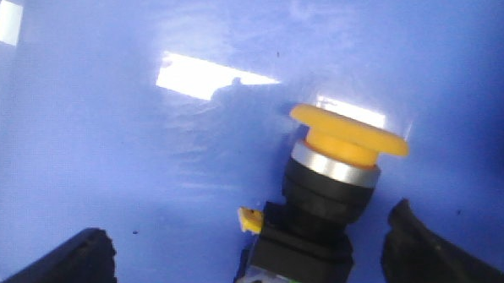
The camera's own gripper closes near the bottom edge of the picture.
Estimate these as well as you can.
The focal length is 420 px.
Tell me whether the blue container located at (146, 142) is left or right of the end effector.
Left
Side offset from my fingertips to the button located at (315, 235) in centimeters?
Right by 2.2 centimeters
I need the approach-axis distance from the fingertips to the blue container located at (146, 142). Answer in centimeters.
5.5 centimeters
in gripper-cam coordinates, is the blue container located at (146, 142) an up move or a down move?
Up
